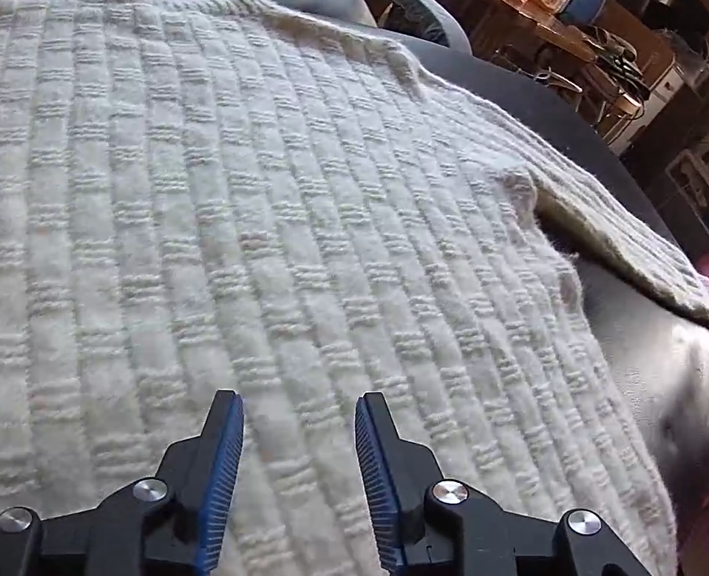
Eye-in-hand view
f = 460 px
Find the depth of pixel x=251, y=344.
15.9 centimetres.
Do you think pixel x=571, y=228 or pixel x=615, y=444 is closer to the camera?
Pixel x=615, y=444.
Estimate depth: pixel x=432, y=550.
7.1 centimetres.
